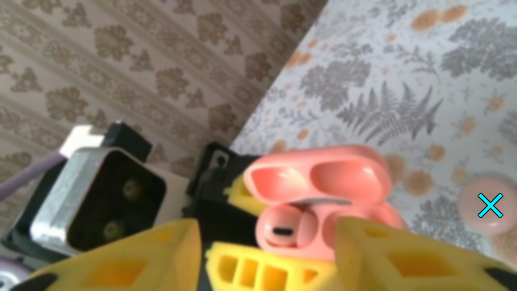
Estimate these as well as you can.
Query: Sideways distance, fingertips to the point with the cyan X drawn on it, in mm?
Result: For the point with the cyan X drawn on it: 196 mm right.
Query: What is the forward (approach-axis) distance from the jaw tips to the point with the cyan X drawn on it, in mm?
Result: About 155 mm along the axis.
